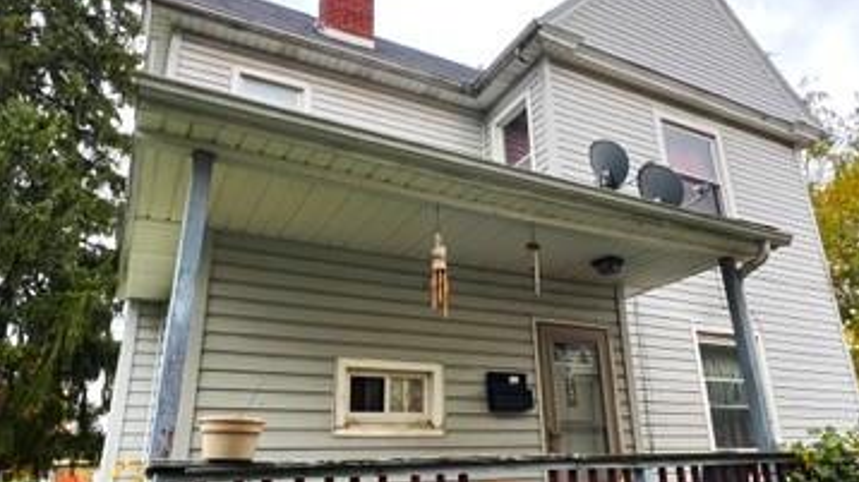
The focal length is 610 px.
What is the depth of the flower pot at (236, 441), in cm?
268.4
